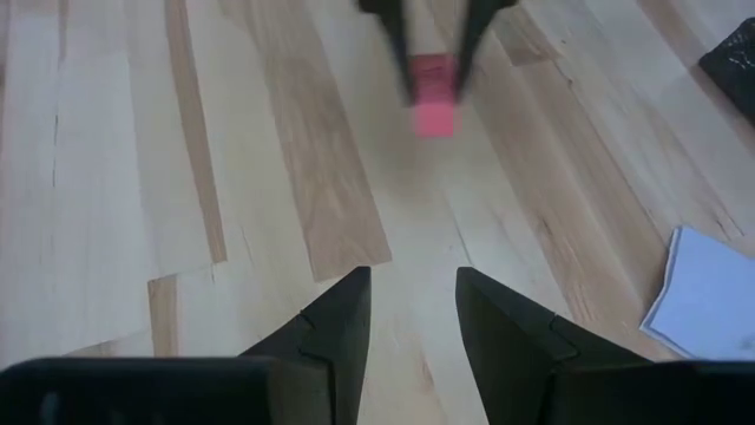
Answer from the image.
From the jaws, how far left or right is the eraser located at (433, 100)? (in inches)
Answer: 0.6 inches right
How far is the eraser located at (433, 100) from where the picture was taken? (in inches)
Answer: 7.1 inches
